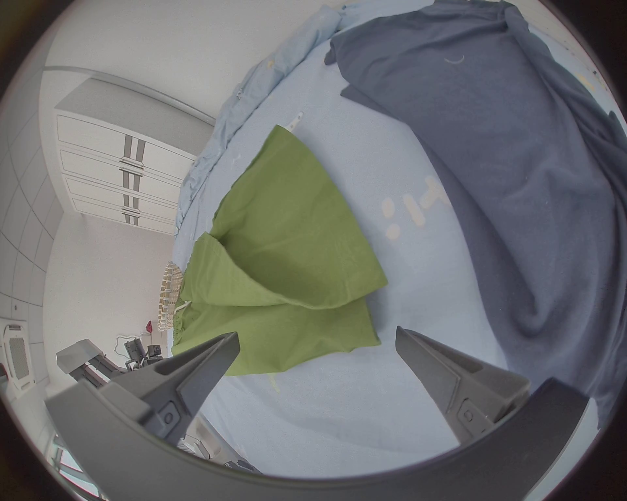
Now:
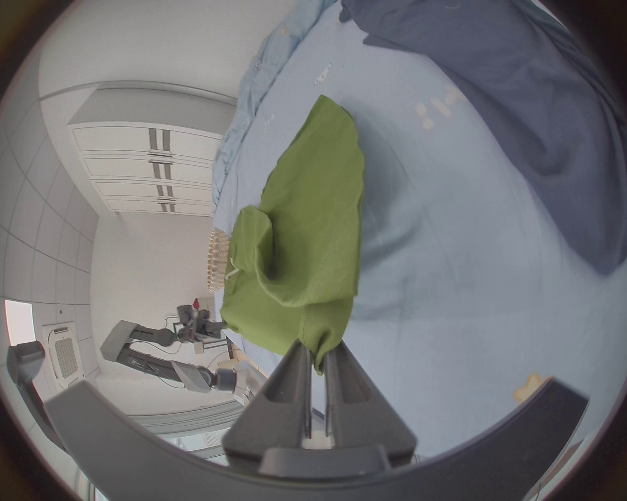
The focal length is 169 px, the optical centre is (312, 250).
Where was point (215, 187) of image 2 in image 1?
[179, 211]
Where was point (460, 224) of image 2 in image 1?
[405, 368]
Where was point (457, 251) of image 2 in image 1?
[396, 392]
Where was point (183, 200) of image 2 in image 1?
[147, 214]
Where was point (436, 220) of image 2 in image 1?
[379, 357]
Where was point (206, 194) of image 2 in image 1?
[172, 212]
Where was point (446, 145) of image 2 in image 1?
[410, 269]
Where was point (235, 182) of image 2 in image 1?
[196, 215]
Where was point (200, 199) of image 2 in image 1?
[165, 217]
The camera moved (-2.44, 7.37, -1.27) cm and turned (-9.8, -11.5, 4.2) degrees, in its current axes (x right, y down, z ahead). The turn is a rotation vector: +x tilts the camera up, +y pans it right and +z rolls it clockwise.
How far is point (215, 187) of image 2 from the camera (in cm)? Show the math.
In image 1: (179, 211)
Lens distortion: too large to triangulate
Estimated depth ~ 103.4 cm
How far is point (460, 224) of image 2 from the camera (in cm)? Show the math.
In image 1: (405, 368)
Lens distortion: too large to triangulate
Estimated depth ~ 9.6 cm
